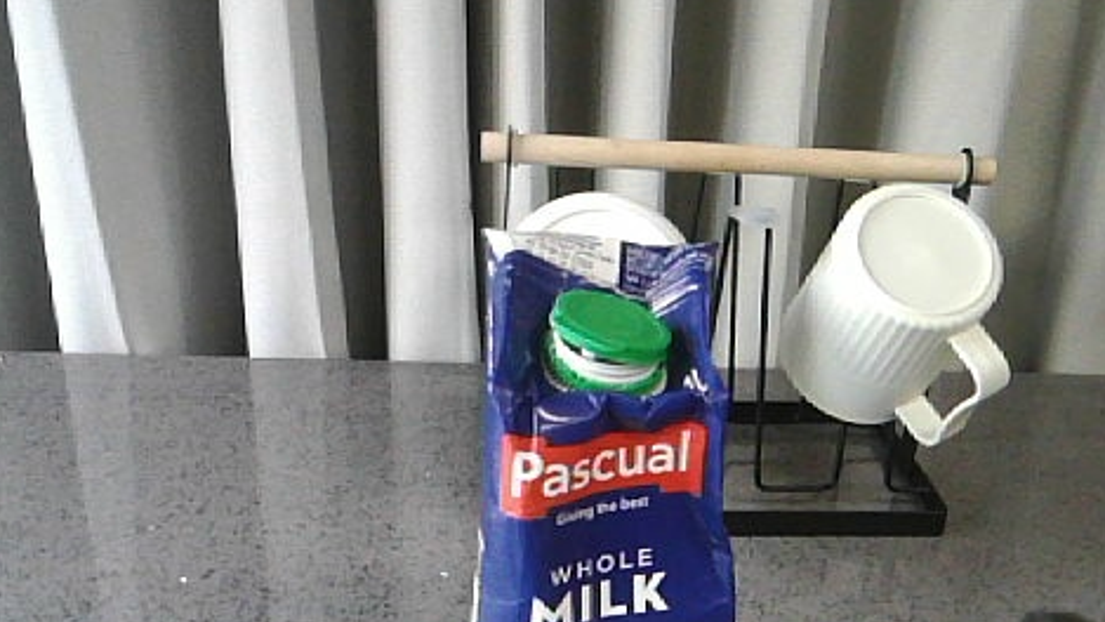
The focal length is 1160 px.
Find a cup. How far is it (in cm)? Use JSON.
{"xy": [896, 298], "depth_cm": 49.6}
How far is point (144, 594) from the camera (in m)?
0.49
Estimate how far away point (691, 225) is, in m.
0.69
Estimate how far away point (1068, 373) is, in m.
0.80
